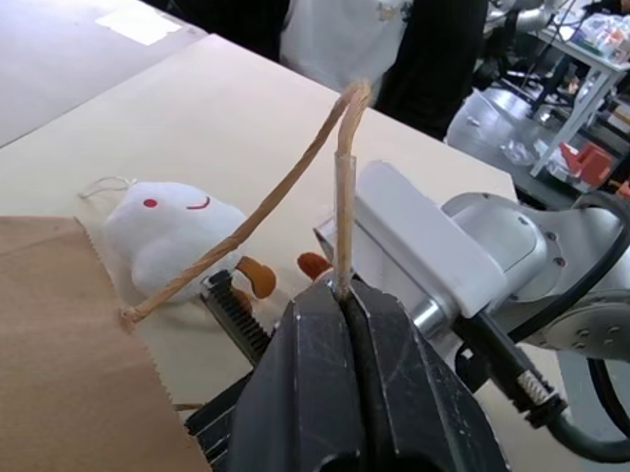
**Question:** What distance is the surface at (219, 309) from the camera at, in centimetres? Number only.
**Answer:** 28.1

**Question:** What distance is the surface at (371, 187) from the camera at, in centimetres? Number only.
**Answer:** 17.0

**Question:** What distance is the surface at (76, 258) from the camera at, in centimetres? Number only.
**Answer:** 28.0

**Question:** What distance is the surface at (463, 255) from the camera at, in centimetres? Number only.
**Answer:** 16.2

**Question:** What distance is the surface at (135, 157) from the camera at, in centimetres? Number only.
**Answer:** 39.2

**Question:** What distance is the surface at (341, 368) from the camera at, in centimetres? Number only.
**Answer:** 6.7

